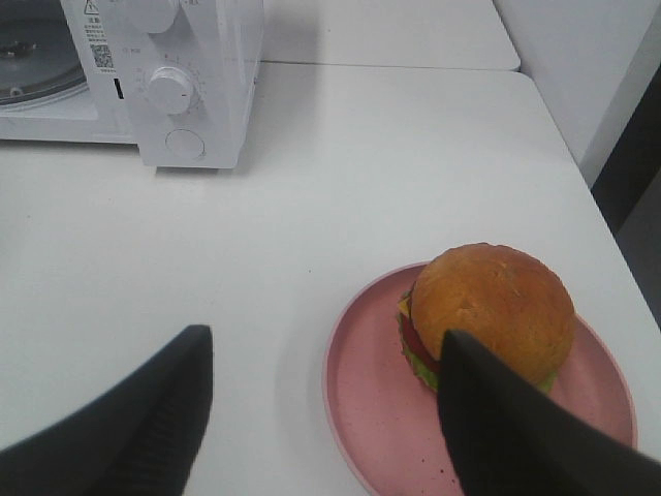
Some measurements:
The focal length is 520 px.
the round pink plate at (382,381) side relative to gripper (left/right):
right
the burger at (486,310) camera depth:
0.291 m
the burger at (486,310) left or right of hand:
right
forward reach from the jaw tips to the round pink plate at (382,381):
0.191 m
